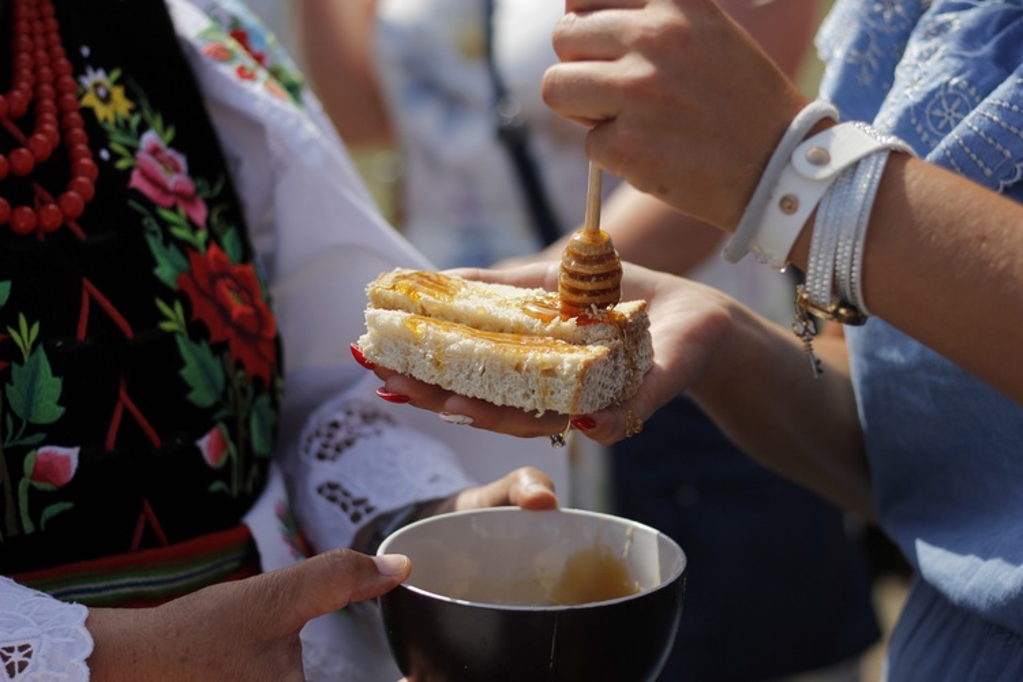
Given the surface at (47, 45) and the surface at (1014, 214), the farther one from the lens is the surface at (47, 45).
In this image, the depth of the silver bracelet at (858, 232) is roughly 0.746m.
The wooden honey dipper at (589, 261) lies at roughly 0.789m from the camera.
